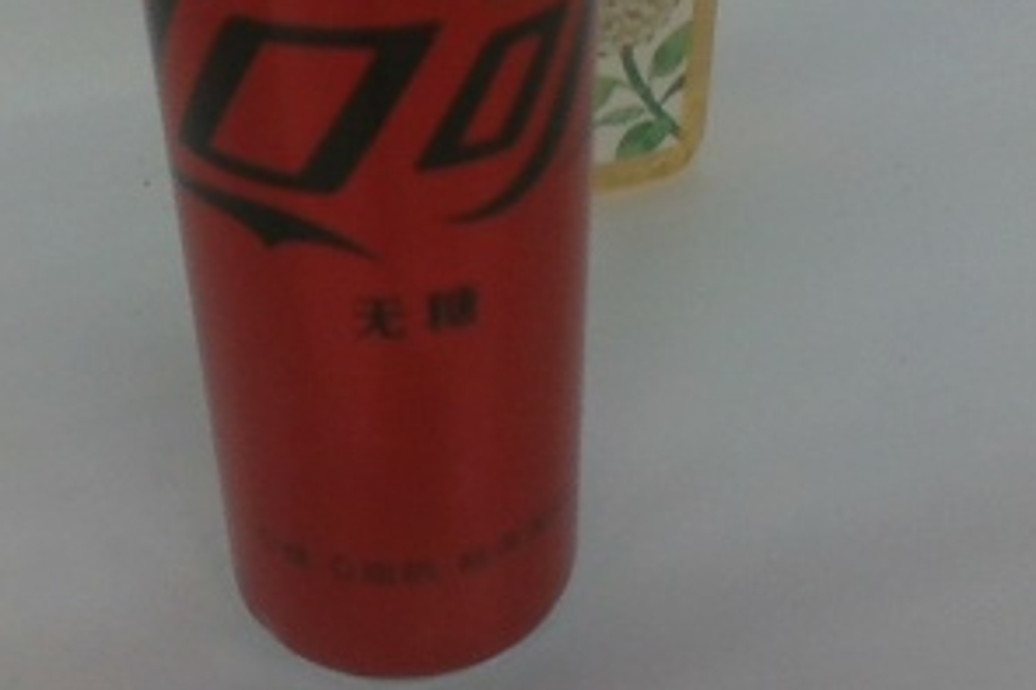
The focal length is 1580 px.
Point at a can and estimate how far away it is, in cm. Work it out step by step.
Position in the image: (362, 169)
Opposite edges: (173, 168), (588, 135)
Span in the image = sqrt((588 - 173)^2 + (168 - 135)^2) = 416 px
True span ≈ 5.4 cm
Distance from the camera = focal length * true span / span in the image = 1580 * 5.4 / 416 = 20.5 cm
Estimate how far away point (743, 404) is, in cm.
30.6
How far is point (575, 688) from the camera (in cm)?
25.8
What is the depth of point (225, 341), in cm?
22.1
